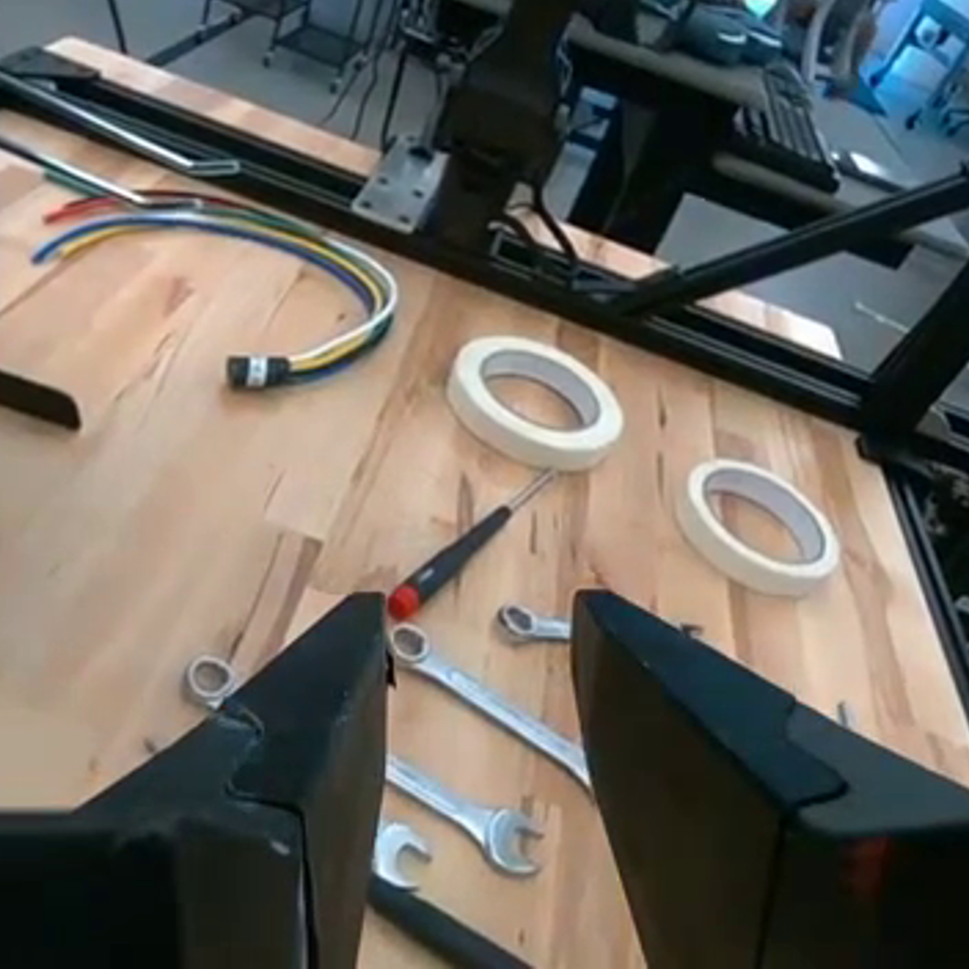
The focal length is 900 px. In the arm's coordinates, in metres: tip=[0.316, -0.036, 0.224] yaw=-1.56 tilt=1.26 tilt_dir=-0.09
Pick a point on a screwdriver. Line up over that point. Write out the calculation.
Screwdriver: pixel (441, 568)
Spot straight below the gripper: below the image
Offset right in the image ≈ 0.073 m
Offset up in the image ≈ 0.244 m
Image right, in the arm's axes = (cos(yaw), sin(yaw)) = (cos(-1.56), sin(-1.56)) = (0.011, -1.000)
Image up, in the arm's axes = (-sin(yaw), cos(yaw)) = (1.000, 0.011)
Move = offset right × image right + offset up × image up = 0.073 × (0.011, -1.000) + 0.244 × (1.000, 0.011) = (0.245, -0.070) m
Target = tip + move = (0.316, -0.036) + (0.245, -0.070) = (0.561, -0.106) m
Distance to move = √(0.245² + (-0.070)²) = 0.255 m
Already lined up (within 0.02 m)? 0.255 ≥ 0.02, so no
